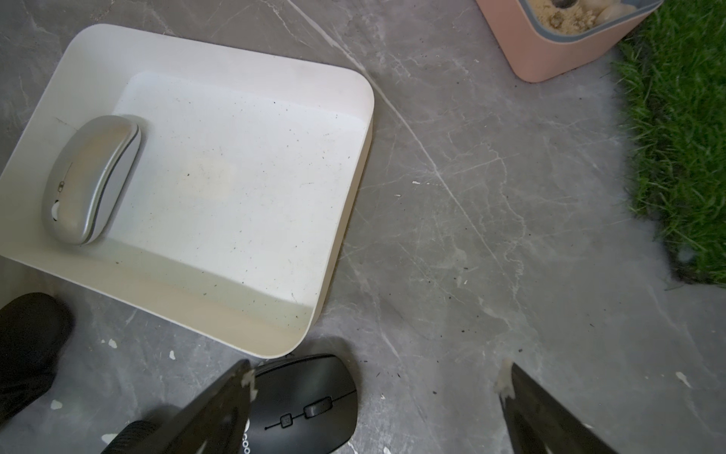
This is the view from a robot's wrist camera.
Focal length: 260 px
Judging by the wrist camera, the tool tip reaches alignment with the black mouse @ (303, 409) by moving down.
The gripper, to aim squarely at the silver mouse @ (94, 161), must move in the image up.
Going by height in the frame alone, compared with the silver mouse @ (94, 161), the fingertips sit lower.
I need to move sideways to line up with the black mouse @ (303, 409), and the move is 4 cm left.
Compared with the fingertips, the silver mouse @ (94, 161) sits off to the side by 23 cm left.
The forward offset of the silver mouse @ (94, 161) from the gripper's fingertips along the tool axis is 15 cm.
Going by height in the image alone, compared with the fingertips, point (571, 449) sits lower.
